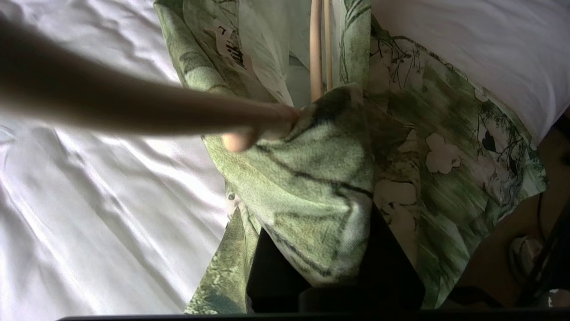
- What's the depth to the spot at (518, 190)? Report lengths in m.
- 0.364 m
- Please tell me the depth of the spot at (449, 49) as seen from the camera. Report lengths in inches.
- 13.8 in
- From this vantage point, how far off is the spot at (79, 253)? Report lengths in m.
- 0.247 m
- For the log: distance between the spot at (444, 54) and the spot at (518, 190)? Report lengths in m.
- 0.200 m
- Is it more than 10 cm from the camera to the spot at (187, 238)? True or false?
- true
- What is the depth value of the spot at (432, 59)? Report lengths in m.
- 0.338 m
